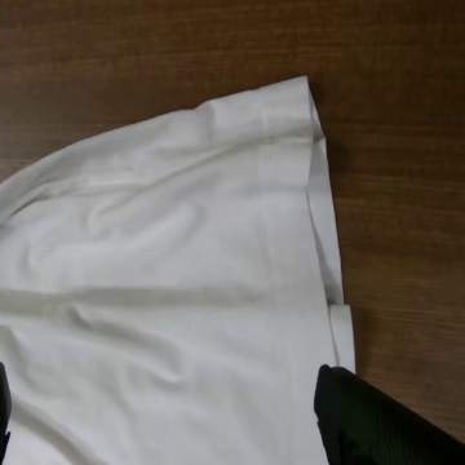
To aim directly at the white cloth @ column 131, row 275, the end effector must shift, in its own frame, down.
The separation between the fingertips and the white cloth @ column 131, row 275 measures 15.9 cm.
